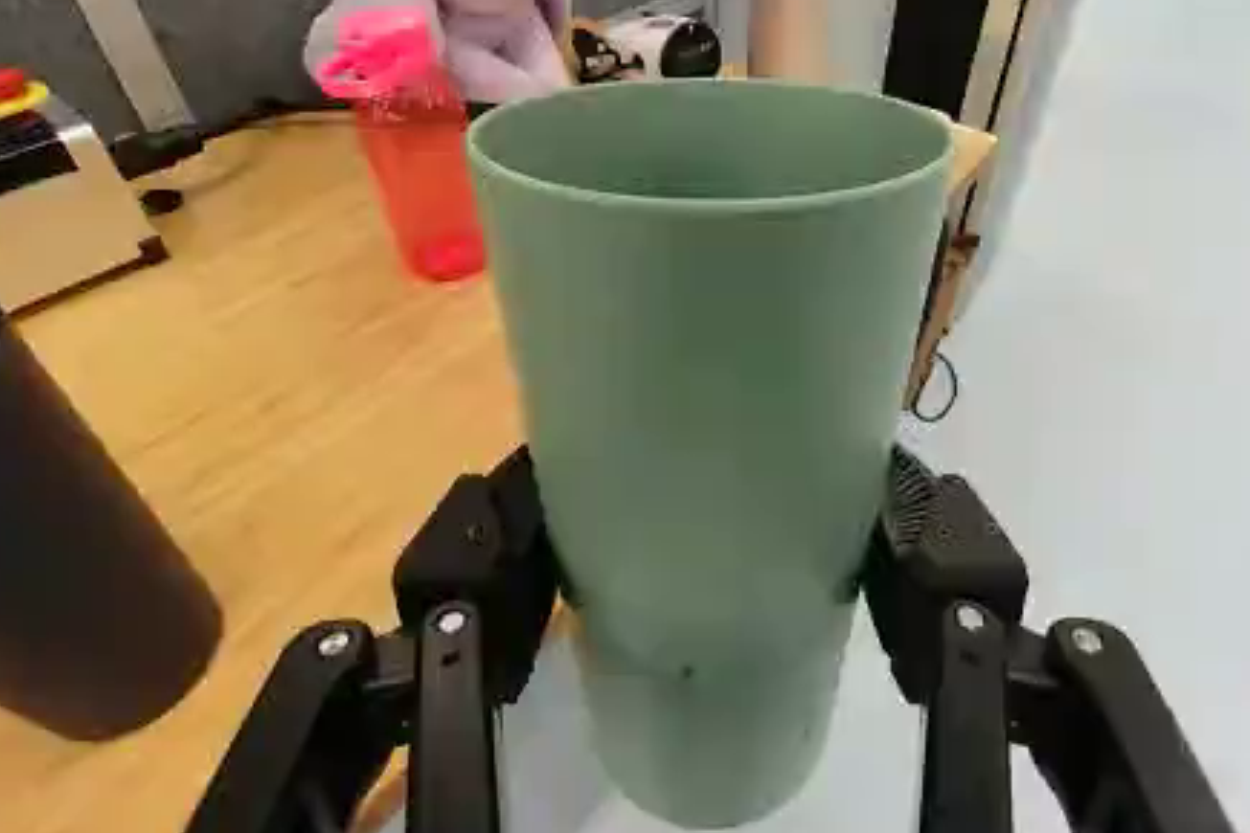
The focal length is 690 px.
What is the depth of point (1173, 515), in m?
1.107
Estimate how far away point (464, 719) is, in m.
0.106
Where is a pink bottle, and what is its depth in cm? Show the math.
Pixel: (386, 70)
Opposite edges: (353, 13), (476, 270)
Size in the image = sqrt((476 - 353)^2 + (270 - 13)^2) = 285 px
True size: about 16.9 cm
Depth = focal length * true size / size in the image = 690 * 16.9 / 285 = 40.9 cm
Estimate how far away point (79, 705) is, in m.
0.237
